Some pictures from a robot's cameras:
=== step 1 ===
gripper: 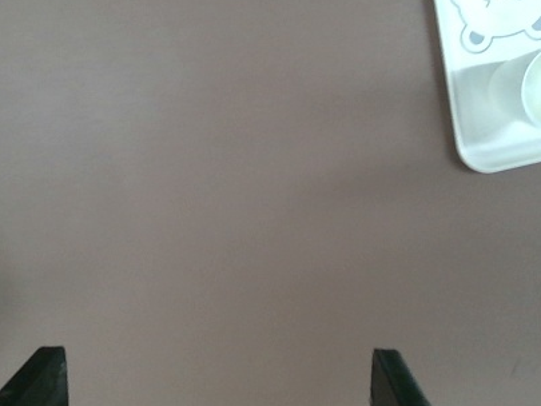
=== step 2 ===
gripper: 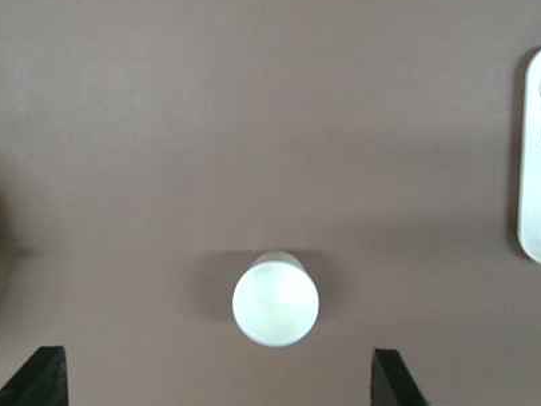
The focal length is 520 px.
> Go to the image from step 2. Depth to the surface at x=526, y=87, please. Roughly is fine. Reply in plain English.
Maybe 518 mm.
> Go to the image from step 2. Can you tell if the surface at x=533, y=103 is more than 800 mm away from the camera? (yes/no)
No.
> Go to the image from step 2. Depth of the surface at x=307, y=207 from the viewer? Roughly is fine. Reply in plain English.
The depth is 539 mm.
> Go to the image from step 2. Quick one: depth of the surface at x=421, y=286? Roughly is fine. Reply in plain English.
554 mm.
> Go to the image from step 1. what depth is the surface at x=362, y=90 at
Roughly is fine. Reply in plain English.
Maybe 509 mm.
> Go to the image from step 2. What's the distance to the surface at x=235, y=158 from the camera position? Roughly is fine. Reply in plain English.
The depth is 530 mm.
